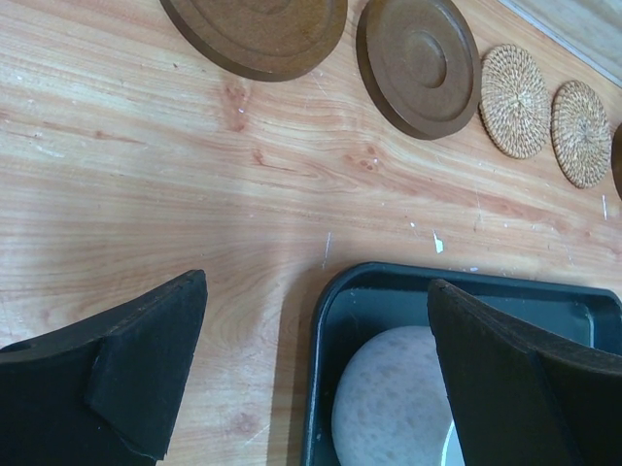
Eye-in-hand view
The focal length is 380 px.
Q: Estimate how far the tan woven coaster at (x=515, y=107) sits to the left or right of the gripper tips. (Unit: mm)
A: 163 to the right
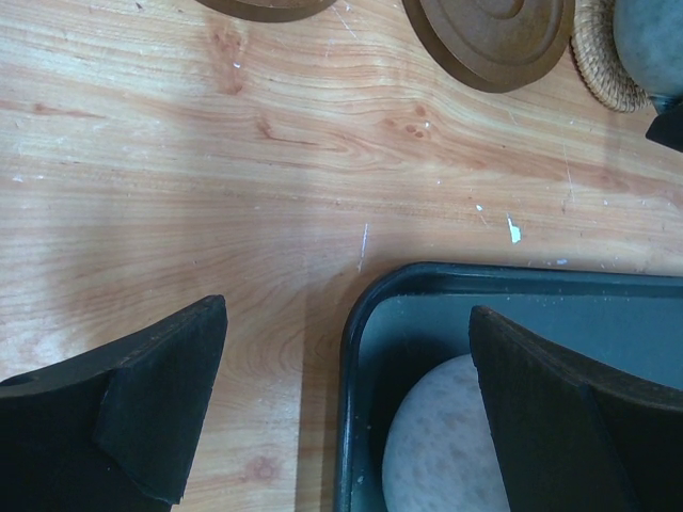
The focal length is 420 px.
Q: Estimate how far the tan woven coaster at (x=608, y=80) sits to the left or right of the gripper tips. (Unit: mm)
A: 155 to the right
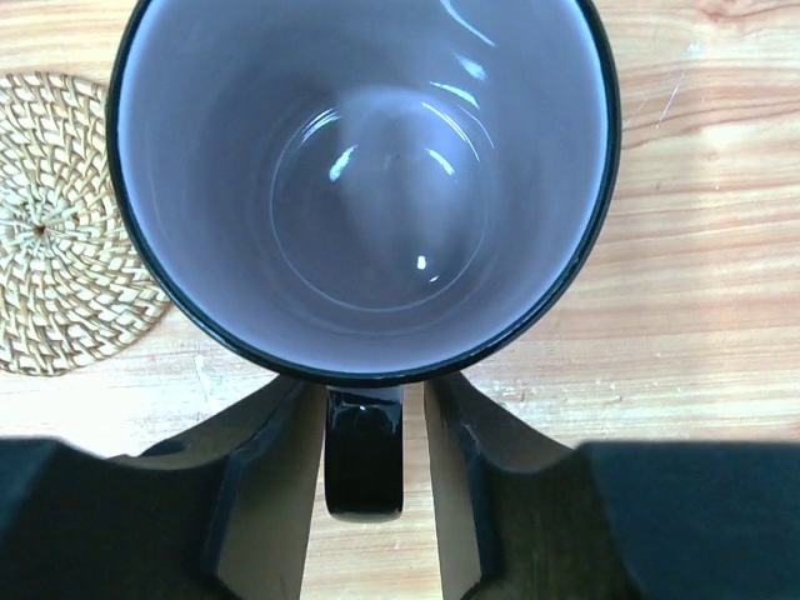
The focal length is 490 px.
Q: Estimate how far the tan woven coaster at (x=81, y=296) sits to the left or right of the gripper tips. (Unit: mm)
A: 106 to the left
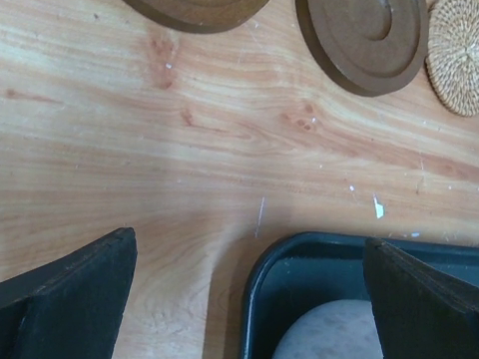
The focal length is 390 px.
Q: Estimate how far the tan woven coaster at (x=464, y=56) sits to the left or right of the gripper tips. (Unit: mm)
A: 165 to the right
